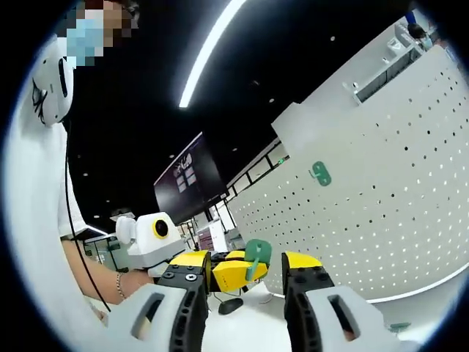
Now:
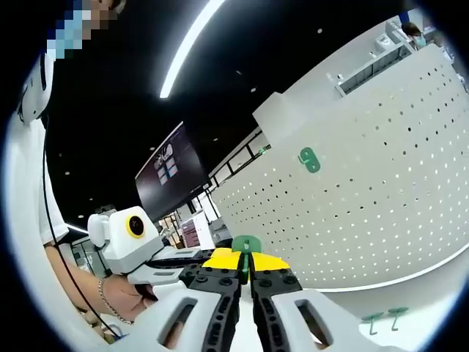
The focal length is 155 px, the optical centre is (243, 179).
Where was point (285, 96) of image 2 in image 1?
[303, 106]
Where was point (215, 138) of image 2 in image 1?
[234, 149]
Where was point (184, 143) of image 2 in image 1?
[203, 153]
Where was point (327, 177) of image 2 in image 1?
[337, 190]
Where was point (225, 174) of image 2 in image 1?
[244, 183]
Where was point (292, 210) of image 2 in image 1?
[303, 222]
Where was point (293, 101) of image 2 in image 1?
[311, 111]
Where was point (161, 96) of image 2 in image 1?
[181, 105]
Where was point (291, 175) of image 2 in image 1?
[303, 188]
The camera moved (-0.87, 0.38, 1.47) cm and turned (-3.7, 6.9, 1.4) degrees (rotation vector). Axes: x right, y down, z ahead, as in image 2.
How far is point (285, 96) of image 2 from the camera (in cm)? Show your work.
In image 1: (303, 106)
Lens distortion: too large to triangulate
Depth by eye ≈ 260.2 cm
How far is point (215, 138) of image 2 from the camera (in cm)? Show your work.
In image 1: (234, 149)
Lens distortion: small
With the camera's turn undone = (234, 149) rotated by (3.7, -6.9, -1.4) degrees = (214, 138)
Disparity in x = 214 − 215 = -1 px, too small to triangulate
Depth by eye ≈ 356.4 cm
